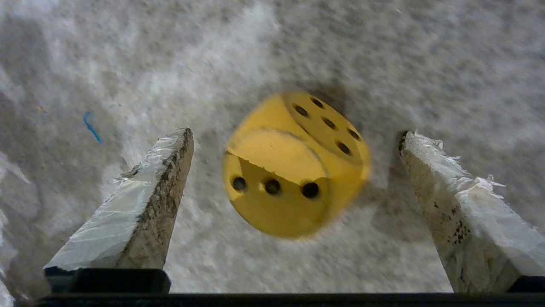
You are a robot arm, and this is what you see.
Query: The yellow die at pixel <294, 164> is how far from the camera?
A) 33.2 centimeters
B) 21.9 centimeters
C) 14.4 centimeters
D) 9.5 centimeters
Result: D
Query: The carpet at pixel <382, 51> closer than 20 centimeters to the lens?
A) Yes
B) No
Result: A
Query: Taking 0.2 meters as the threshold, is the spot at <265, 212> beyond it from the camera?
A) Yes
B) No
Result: B
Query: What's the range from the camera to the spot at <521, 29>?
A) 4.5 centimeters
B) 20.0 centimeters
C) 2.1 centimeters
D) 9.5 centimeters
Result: D
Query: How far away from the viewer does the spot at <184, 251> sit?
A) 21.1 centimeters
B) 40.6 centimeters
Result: A
